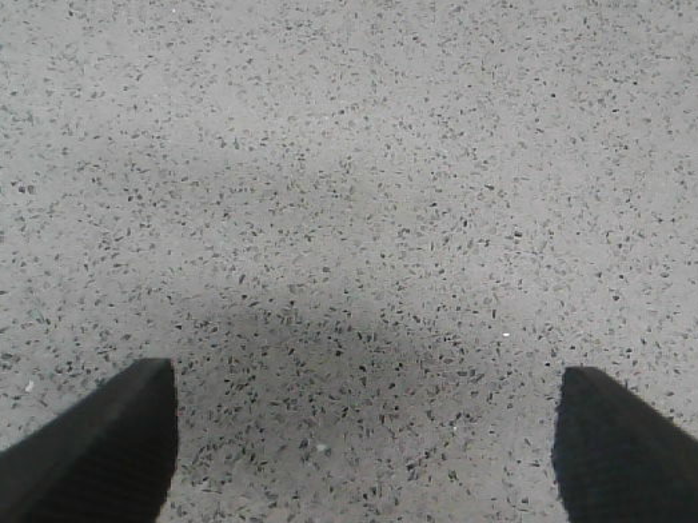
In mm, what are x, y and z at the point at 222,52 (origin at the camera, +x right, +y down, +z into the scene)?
(-57, -93, 296)

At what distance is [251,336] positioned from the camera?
24.3 cm

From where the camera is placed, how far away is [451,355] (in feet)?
0.799

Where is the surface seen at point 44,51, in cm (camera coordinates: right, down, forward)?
(-13.2, -9.2, 29.2)

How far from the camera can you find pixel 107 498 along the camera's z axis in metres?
0.091

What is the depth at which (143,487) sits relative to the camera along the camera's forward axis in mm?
103

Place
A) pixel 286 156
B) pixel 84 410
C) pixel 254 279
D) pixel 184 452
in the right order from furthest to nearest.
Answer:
pixel 286 156 → pixel 254 279 → pixel 184 452 → pixel 84 410

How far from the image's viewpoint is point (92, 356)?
0.785 ft

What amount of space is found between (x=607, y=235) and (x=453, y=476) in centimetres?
11.7

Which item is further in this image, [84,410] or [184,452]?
[184,452]

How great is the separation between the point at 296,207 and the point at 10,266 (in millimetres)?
109

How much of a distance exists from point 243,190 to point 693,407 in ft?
0.625

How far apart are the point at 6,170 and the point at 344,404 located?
0.164 m

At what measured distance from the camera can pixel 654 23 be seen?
31.4 cm

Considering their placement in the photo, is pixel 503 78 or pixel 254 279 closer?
pixel 254 279

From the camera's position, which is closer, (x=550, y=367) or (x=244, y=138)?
(x=550, y=367)

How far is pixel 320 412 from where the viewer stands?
9.22 inches

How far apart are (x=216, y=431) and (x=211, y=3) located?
19.5cm

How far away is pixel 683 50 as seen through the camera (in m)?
0.308

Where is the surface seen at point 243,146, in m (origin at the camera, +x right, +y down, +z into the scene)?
(-0.044, -0.048, 0.277)

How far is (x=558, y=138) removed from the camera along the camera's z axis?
28.5 cm

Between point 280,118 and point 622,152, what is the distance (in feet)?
0.489

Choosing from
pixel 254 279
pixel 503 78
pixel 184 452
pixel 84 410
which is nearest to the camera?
pixel 84 410
